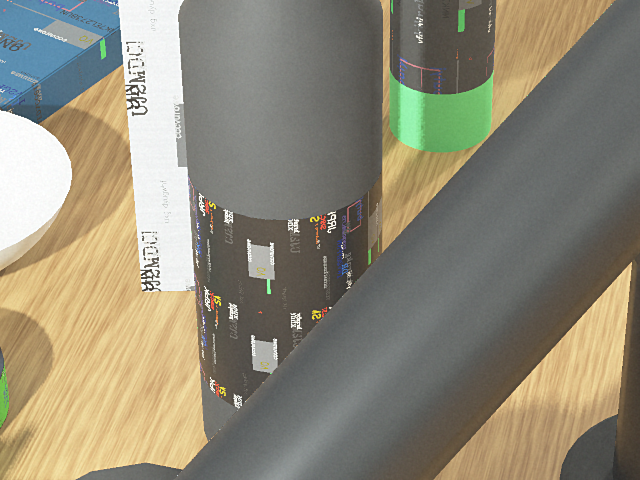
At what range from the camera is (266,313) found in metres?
0.963

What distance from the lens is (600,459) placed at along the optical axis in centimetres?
98.1

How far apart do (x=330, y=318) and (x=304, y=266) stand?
212 mm

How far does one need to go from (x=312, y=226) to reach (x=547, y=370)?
0.205 m

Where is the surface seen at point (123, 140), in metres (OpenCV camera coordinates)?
(-0.115, -0.058, 1.255)

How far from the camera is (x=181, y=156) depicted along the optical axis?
3.567ft

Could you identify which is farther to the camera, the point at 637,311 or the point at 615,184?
the point at 637,311

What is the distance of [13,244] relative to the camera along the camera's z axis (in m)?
1.104

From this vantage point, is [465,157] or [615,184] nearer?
[615,184]

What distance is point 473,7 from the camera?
3.892ft

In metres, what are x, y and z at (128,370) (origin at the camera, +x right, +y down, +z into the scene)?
(-0.097, 0.066, 1.090)

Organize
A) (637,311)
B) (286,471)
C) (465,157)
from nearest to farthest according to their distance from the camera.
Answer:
(286,471)
(637,311)
(465,157)

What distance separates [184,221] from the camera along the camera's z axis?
111.2cm

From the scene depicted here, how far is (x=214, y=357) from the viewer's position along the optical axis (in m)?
0.999

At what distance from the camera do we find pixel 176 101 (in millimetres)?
1067

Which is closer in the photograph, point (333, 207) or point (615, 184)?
point (615, 184)

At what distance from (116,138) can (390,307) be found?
1.839ft

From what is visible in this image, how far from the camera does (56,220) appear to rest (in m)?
1.193

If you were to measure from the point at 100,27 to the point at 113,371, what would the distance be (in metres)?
0.292

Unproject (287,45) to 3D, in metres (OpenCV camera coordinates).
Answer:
(-0.013, -0.080, 0.882)

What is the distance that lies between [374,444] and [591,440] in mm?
300

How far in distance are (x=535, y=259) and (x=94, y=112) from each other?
1.978 feet

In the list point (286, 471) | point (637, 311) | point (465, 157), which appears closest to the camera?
point (286, 471)
